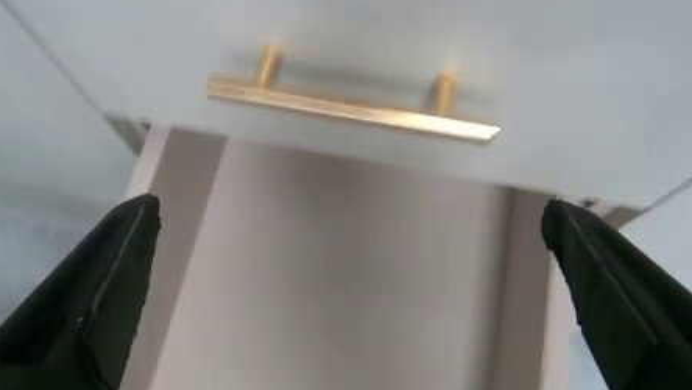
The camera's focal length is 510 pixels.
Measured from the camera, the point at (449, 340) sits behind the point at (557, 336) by 127 millimetres.
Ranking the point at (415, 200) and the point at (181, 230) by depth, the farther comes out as the point at (415, 200).
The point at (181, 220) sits 455 millimetres from the camera.
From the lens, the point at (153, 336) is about 451 millimetres away.
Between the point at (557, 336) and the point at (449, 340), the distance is 142 millimetres.
